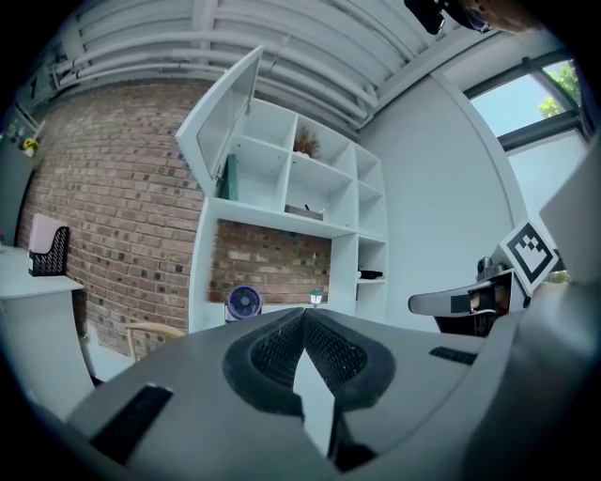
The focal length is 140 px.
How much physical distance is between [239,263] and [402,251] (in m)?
1.003

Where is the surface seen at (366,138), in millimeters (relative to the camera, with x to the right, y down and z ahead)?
(700, -1082, 1275)

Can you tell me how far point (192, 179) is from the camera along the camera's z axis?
2.160ft

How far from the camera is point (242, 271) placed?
0.735 m

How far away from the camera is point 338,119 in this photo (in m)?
1.294

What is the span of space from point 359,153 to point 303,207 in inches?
22.99

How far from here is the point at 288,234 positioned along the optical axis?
2.878 ft

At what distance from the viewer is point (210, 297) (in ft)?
2.107

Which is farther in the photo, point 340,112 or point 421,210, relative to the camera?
point 340,112

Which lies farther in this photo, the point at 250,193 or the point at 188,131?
the point at 250,193

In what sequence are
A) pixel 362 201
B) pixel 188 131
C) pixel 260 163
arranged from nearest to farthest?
pixel 188 131
pixel 260 163
pixel 362 201

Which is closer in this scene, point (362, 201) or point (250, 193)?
point (250, 193)

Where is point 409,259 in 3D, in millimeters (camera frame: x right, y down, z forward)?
(676, 135, 761)

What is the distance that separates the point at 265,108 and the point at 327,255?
99.3 cm

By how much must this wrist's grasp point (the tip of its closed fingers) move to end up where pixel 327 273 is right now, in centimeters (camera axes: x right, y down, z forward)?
(16.8, 19.5, 85.4)

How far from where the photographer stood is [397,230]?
2.885ft

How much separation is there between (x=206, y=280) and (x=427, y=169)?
143.4 cm

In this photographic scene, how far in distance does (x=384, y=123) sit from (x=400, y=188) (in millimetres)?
792

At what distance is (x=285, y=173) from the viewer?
0.597 m

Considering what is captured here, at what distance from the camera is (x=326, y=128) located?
2.434ft

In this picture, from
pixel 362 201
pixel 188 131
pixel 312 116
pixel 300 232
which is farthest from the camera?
pixel 312 116

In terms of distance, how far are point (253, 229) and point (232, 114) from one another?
56.8 centimetres

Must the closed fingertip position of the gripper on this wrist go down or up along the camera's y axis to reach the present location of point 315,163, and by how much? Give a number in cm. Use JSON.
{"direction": "up", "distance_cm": 43.3}

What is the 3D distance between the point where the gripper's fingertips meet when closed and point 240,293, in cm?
57.7

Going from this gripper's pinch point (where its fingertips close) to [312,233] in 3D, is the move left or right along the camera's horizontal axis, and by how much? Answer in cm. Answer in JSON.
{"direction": "right", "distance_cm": 5.2}

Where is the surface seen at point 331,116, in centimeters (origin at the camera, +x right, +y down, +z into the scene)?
(31.6, -133.4, 124.9)

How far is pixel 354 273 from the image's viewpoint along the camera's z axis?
0.676 m
